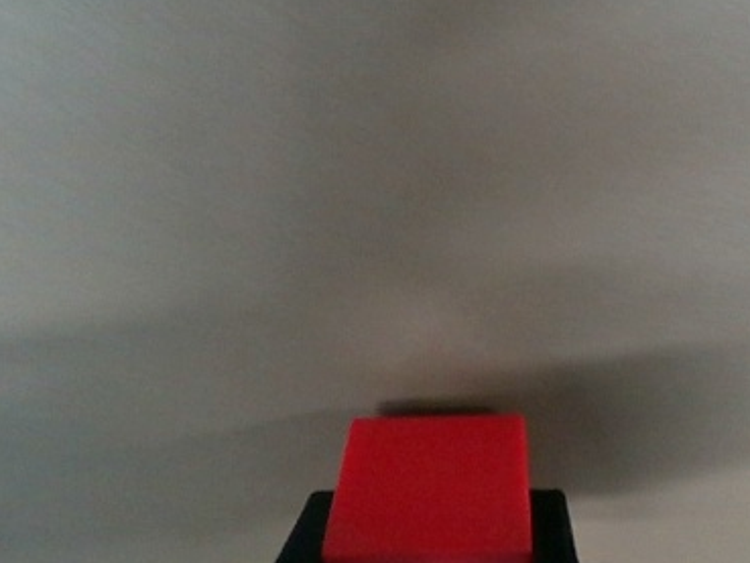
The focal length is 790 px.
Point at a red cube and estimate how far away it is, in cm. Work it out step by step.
Pixel: (427, 535)
Endpoints: (323, 552), (531, 544)
Span in the image = √((531 − 323)² + (552 − 544)²) = 208 px
Actual span ≈ 3.5 cm
Depth = focal length × actual span / span in the image = 790 × 3.5 / 208 = 13.3 cm
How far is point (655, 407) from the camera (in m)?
0.154
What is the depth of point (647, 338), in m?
0.146
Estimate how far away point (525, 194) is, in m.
0.134
